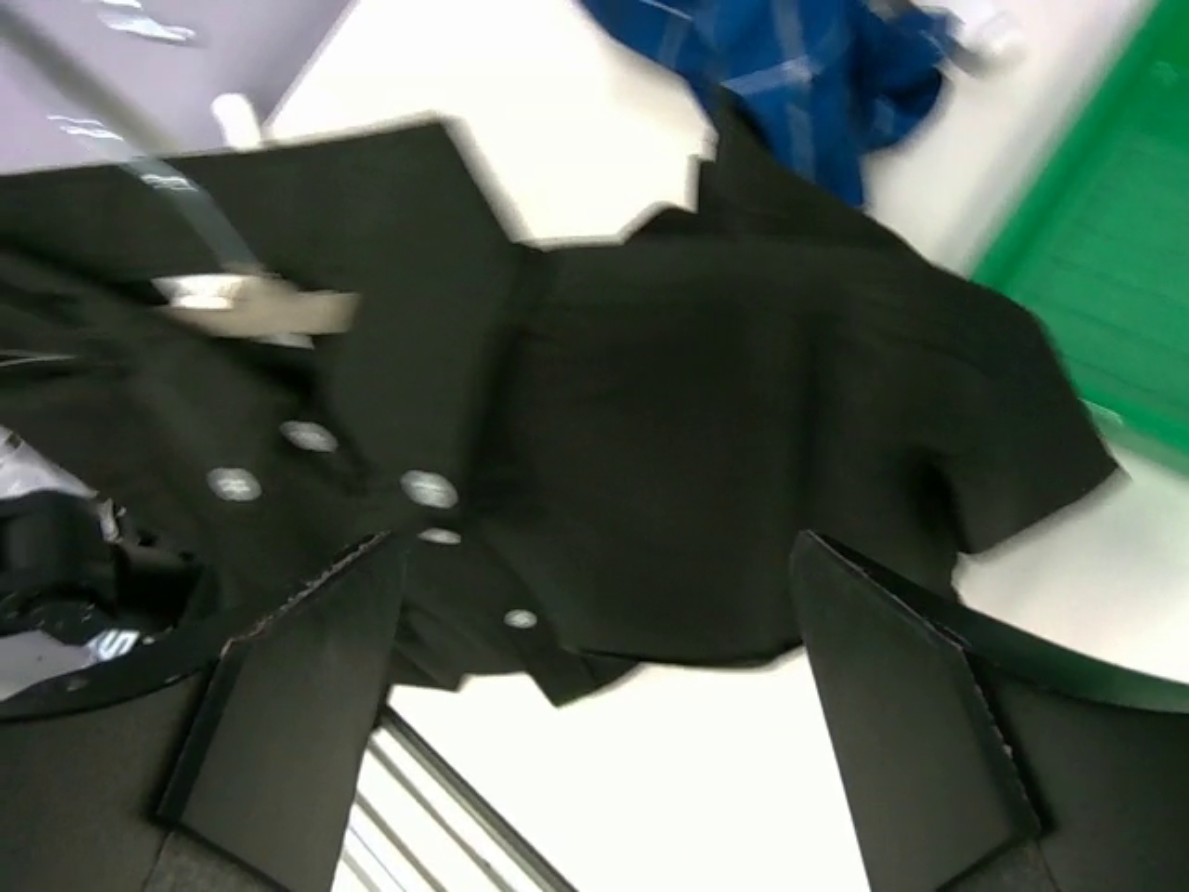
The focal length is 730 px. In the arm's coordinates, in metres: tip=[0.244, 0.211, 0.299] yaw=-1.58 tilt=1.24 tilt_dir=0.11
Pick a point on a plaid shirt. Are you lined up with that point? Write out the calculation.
Plaid shirt: at (836, 78)
Going straight down, the gripper lands at: (736, 628)
Offset right in the image ≈ 0.066 m
Offset up in the image ≈ 0.222 m
Image right, in the arm's axes = (cos(yaw), sin(yaw)) = (cos(-1.58), sin(-1.58)) = (-0.009, -1.000)
Image up, in the arm's axes = (-sin(yaw), cos(yaw)) = (1.000, -0.009)
Move = offset right * image right + offset up * image up = 0.066 * (-0.009, -1.000) + 0.222 * (1.000, -0.009) = (0.221, -0.068) m
Goal = tip + move = (0.244, 0.211) + (0.221, -0.068) = (0.465, 0.143) m
Length of the move = sqrt(0.221^2 + (-0.068)^2) = 0.231 m
Lined up (within 0.02 m)? 0.231 >= 0.02, so no
